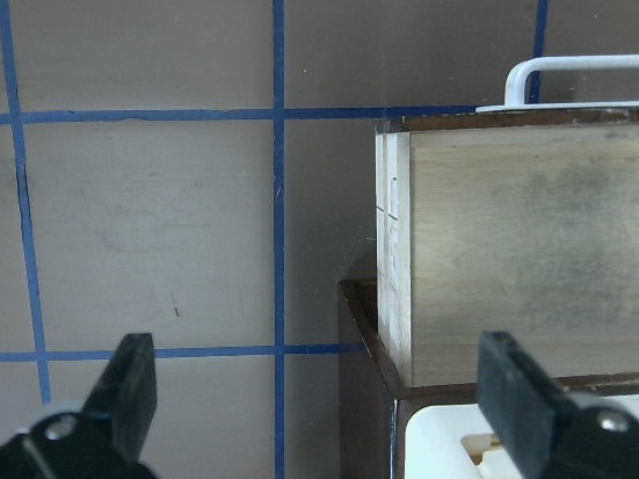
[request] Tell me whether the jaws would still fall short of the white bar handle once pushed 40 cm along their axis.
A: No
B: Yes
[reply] A
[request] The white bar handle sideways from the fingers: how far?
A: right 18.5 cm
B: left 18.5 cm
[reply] A
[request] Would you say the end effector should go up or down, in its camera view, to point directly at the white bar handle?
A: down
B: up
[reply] B
